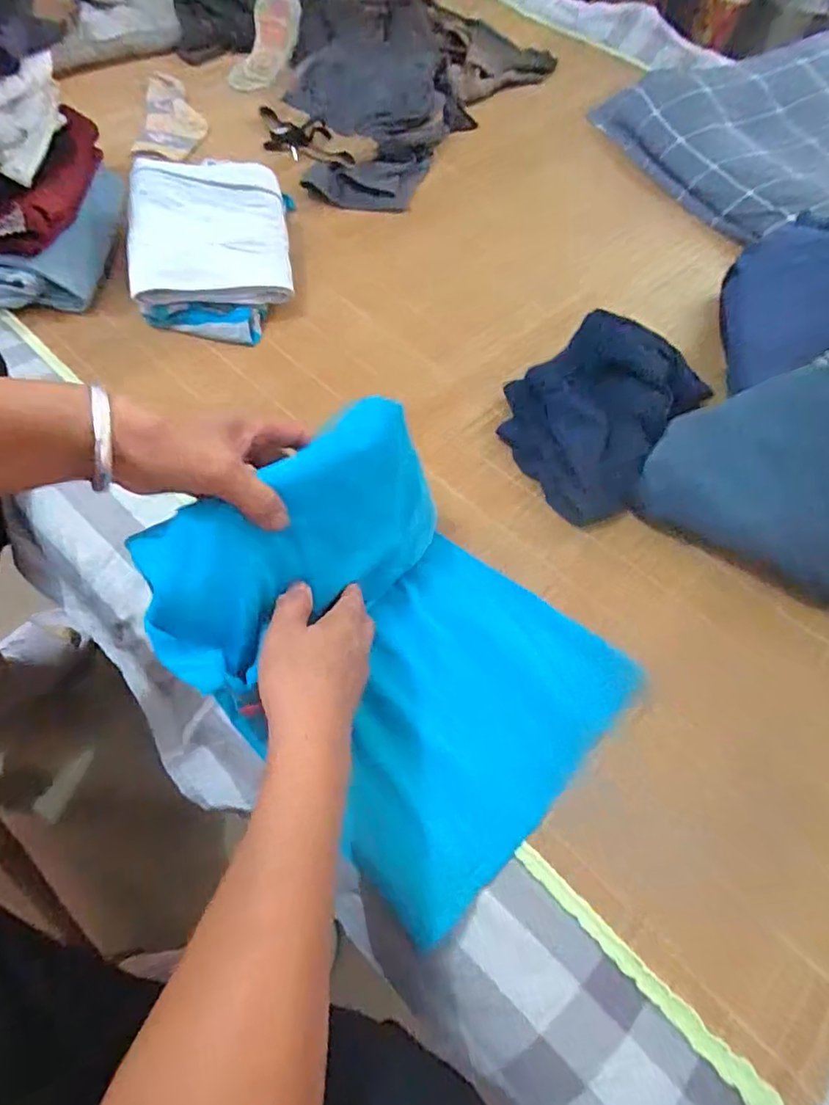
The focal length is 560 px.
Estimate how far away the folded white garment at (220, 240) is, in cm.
69.6
